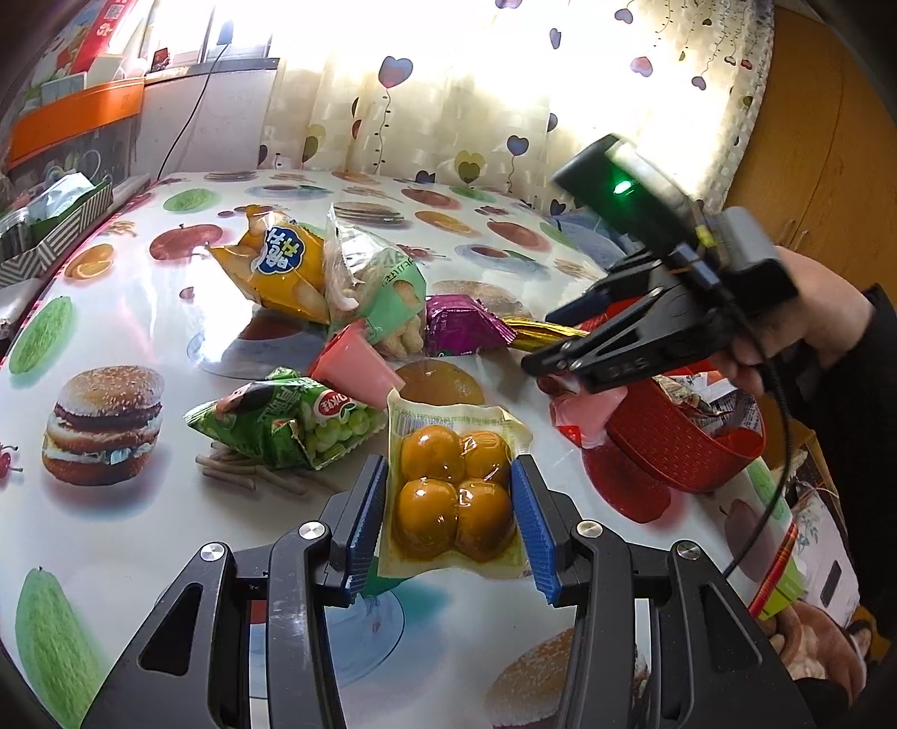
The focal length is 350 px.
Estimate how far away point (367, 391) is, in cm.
16.8
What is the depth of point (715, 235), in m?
0.10
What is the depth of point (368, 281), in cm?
17.6
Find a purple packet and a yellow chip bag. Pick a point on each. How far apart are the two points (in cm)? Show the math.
Purple packet: pixel (462, 325), depth ≈ 23.3 cm
Yellow chip bag: pixel (275, 264), depth ≈ 18.6 cm
Gap across the image ≈ 12.1 cm
Depth gap = 23.3 - 18.6 = 4.7 cm
Total distance = √(gap across the image² + depth gap²) = √(12.1² + 4.7²) = 13.0 cm
